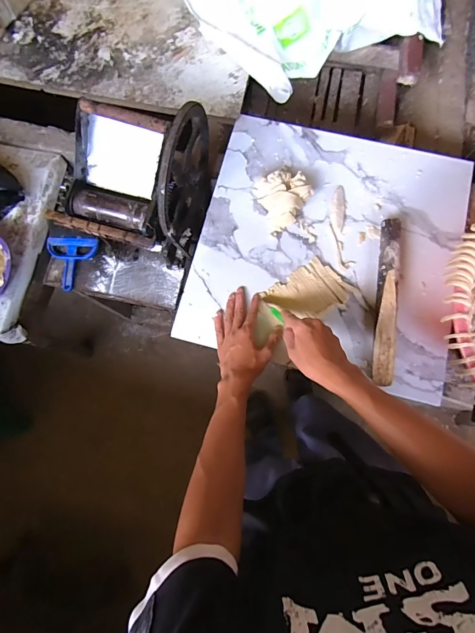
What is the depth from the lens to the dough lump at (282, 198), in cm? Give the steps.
Opposite edges: (270, 172), (295, 222)
Physical span across the view ≈ 10.8 cm
Span in the image = √((295 − 270)² + (222 − 172)²) = 56 px
Focal length ≈ 340 px
Depth = focal length × physical span / span in the image = 340 × 10.8 / 56 = 65.6 cm
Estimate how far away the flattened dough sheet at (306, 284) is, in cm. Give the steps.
Opposite edges: (269, 307), (330, 267)
Physical span across the view ≈ 13.7 cm
Span in the image = √((330 − 269)² + (307 − 267)²) = 73 px
Depth = focal length × physical span / span in the image = 340 × 13.7 / 73 = 63.8 cm
